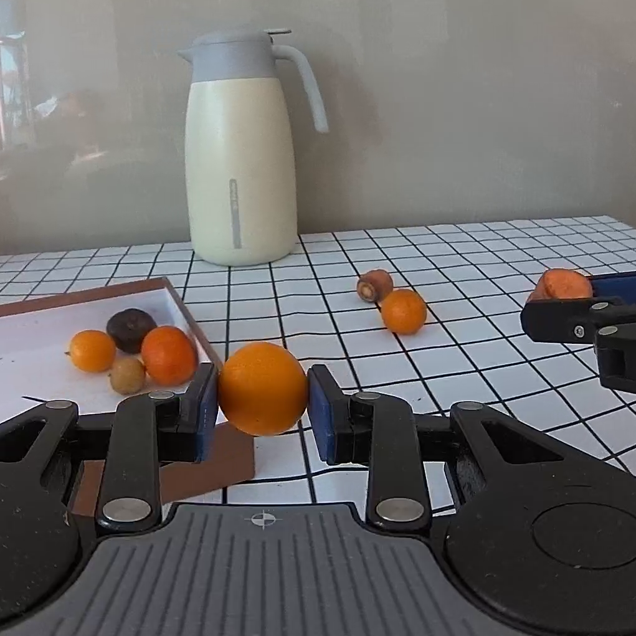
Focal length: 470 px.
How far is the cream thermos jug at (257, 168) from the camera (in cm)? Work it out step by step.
Real size ≈ 27.1 cm
Opposite edges: (250, 30), (262, 264)
Size in the image = sqrt((262 - 250)^2 + (264 - 30)^2) = 234 px
Depth = focal length * real size / size in the image = 470 * 27.1 / 234 = 54.4 cm
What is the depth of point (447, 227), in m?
0.65
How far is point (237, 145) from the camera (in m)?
0.50
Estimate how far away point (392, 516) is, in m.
0.06
